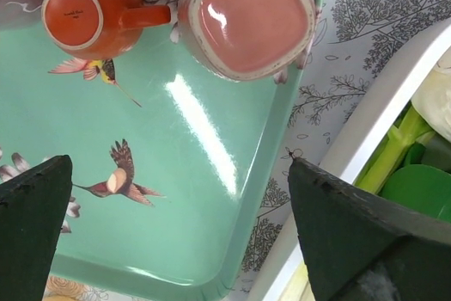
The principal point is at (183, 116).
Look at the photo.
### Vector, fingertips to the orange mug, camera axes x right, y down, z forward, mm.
-48, -77, 64

